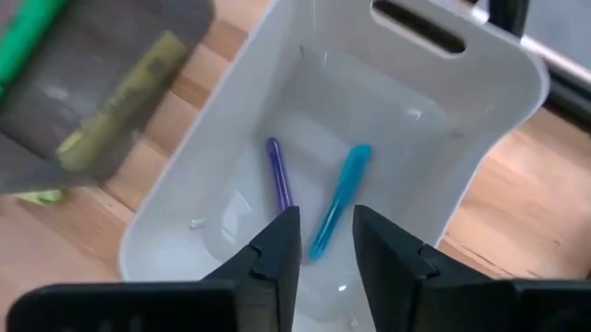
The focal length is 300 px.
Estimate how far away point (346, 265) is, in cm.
21.0
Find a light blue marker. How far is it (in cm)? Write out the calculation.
Position in the image: (341, 199)
Endpoints: (314, 260), (364, 144)
Size in the image = sqrt((364 - 314)**2 + (260 - 144)**2) = 126 px
Real size ~ 8.9 cm
Depth = focal length * real size / size in the image = 300 * 8.9 / 126 = 21.2 cm
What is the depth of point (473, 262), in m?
0.21
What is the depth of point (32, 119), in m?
0.23
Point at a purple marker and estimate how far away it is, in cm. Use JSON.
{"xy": [276, 175], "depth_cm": 21.3}
